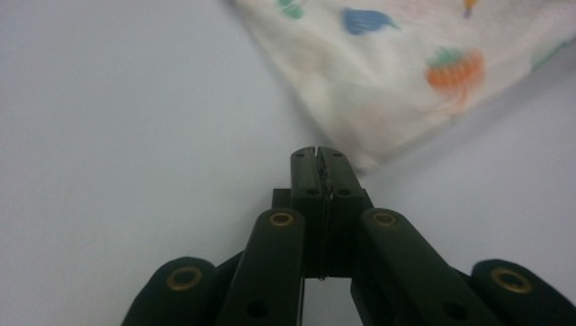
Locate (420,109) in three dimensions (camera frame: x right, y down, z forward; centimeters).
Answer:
(6.5, -2.7, 14.6)

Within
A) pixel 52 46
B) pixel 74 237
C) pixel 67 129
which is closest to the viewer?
pixel 74 237

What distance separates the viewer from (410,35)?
0.166m

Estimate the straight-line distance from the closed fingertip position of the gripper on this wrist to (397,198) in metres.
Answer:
0.042

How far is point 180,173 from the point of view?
0.494 feet

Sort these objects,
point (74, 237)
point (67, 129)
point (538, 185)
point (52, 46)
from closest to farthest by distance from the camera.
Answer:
point (538, 185) < point (74, 237) < point (67, 129) < point (52, 46)

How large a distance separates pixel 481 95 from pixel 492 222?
0.208ft

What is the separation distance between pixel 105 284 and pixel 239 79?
0.123 m

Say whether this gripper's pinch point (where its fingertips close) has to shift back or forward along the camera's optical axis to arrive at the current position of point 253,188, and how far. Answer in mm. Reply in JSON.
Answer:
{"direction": "forward", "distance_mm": 28}

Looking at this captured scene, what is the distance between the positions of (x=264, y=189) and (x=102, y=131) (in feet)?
0.350

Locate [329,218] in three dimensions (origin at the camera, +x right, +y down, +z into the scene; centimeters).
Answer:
(1.1, 1.5, 8.1)

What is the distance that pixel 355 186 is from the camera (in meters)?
0.085

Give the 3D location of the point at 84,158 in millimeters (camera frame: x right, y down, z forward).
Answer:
(-114, -3, 165)

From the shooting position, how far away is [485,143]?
0.438 feet

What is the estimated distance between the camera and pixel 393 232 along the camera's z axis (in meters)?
0.069

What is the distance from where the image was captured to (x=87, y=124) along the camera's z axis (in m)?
0.175

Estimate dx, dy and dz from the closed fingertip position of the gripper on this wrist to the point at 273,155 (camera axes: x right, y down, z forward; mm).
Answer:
(-17, -11, 33)

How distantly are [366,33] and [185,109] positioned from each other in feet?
0.373

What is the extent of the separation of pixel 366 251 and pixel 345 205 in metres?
0.015

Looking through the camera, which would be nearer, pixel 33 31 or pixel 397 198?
pixel 397 198

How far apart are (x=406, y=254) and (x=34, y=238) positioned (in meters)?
0.176

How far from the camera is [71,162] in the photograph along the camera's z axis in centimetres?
16.5

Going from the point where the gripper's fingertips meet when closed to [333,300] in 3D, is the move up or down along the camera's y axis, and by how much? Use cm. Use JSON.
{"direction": "down", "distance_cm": 4.7}

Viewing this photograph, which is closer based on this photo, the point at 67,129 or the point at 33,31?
the point at 67,129

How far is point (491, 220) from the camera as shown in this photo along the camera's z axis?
11.9 cm

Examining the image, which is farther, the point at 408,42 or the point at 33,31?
the point at 33,31

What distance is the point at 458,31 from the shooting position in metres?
0.161
